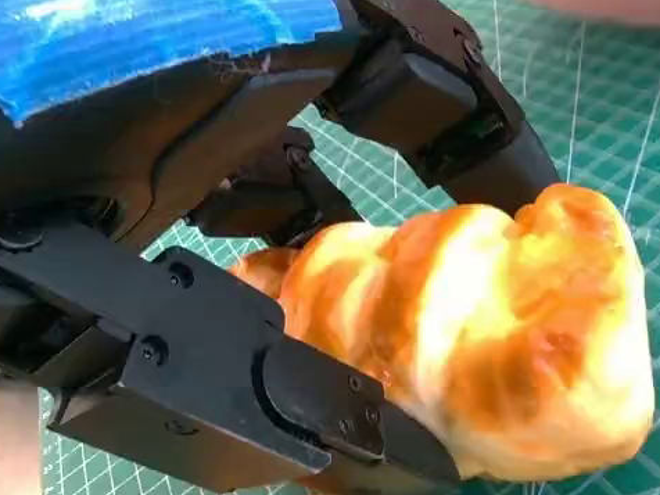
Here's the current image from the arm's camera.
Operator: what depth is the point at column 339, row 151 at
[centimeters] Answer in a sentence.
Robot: In camera coordinates, the point at column 339, row 151 has a depth of 24.1 cm.
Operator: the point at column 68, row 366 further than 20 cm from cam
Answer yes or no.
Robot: No.
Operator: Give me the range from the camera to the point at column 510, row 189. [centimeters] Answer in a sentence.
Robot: The estimated depth of the point at column 510, row 189 from the camera is 12.4 cm.
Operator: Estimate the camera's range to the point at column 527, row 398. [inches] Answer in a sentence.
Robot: The camera is separated from the point at column 527, row 398 by 3.6 in.
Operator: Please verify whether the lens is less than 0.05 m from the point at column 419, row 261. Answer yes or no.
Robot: No.
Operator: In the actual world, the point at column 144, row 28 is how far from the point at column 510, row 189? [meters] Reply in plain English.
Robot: Straight-line distance, the point at column 144, row 28 to the point at column 510, row 189: 0.091 m.
